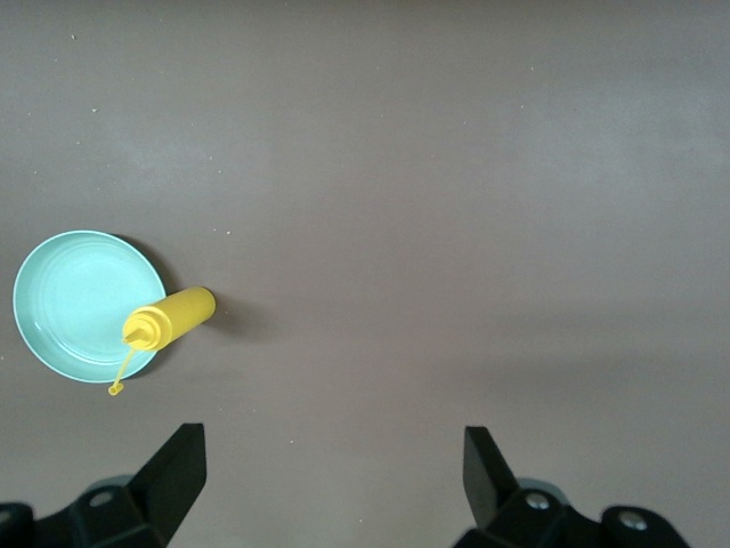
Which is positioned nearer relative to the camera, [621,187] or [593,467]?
[621,187]

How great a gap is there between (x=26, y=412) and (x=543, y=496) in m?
0.730

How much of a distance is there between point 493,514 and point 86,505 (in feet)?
0.327

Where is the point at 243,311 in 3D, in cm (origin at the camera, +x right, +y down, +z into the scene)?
(-16.3, 4.6, 57.8)

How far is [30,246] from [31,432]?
26.0 cm

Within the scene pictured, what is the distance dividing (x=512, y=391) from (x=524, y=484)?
5.44 inches

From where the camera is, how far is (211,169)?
1.820 feet

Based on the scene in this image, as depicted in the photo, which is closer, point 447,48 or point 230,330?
point 447,48

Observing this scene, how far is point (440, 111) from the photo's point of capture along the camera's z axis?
0.541 meters

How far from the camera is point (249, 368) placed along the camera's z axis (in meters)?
0.589

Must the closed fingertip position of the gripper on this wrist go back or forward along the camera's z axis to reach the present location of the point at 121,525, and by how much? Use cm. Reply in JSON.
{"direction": "back", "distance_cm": 6.8}

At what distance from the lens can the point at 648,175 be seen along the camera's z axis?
54.7 centimetres

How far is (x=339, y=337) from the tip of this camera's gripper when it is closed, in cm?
41.8

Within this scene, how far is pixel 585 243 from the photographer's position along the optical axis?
56.0cm

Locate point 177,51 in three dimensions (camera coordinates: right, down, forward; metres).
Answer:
(-0.233, -0.274, 0.536)

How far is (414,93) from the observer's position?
0.538 meters

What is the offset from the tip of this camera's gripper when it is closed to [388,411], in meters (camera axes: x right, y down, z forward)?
(0.039, 0.123, 0.430)

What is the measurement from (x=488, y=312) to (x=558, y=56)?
1.063 ft

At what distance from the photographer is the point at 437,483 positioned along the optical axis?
0.608 m

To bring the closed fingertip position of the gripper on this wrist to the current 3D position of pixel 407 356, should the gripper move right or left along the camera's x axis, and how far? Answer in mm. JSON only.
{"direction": "right", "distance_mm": 63}

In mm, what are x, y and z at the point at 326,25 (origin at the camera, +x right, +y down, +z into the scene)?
(-49, -302, 529)

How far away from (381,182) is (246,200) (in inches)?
6.76

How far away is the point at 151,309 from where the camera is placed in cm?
44.1

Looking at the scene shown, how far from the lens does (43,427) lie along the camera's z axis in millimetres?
607
